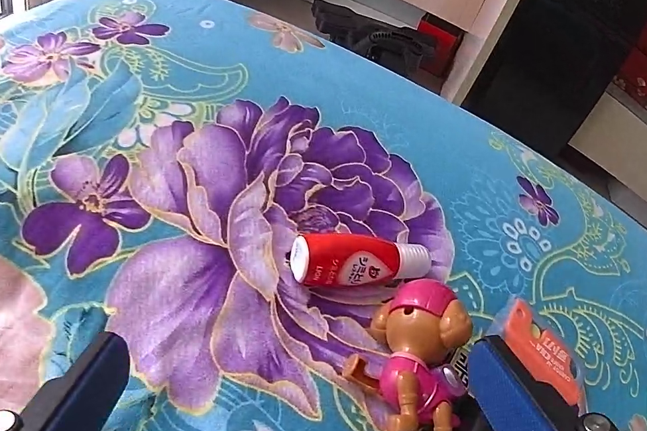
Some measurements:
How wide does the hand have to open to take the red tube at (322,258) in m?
approx. 0.025 m
